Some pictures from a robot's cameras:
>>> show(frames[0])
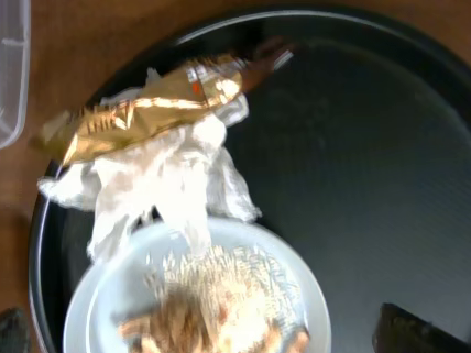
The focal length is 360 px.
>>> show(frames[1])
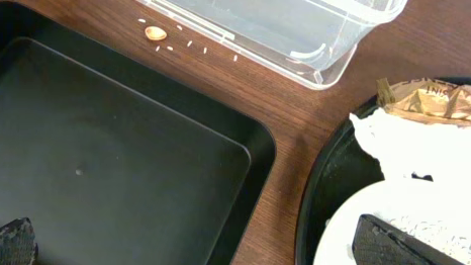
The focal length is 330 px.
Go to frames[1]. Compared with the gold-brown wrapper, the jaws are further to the left in the image.
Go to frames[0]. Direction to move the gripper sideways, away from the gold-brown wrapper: right.
